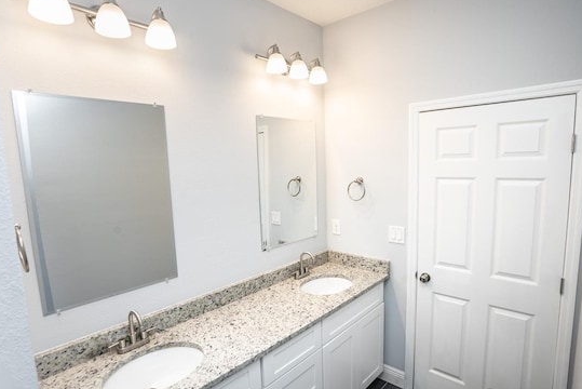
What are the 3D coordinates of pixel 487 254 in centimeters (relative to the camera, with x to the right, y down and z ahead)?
(120, 36, 189)

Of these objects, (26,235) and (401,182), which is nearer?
(26,235)

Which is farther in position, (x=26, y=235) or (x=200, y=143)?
(x=200, y=143)

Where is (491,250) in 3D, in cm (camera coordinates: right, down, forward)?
(121, 34, 188)

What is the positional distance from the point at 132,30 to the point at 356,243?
1968 millimetres

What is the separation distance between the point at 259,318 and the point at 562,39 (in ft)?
7.03

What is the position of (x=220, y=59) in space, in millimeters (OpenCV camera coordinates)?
(-403, -776, 1886)

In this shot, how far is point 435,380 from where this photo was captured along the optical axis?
7.08 feet

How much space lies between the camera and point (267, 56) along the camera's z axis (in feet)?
6.80

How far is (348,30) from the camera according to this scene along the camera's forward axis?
2402 mm

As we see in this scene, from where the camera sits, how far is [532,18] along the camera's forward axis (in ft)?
5.55

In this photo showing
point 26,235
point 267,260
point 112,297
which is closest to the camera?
point 26,235

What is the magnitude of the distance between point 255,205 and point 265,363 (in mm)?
965

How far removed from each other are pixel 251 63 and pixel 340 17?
86cm

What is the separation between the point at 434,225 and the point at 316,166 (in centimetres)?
98

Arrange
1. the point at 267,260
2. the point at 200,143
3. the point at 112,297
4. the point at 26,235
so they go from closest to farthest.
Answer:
1. the point at 26,235
2. the point at 112,297
3. the point at 200,143
4. the point at 267,260

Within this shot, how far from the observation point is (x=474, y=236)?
1.93m

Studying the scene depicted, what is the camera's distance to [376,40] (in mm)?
2265

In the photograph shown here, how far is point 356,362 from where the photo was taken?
2.09 metres

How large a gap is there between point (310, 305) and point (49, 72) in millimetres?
1676

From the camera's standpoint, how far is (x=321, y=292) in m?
2.34

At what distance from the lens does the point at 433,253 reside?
2116mm
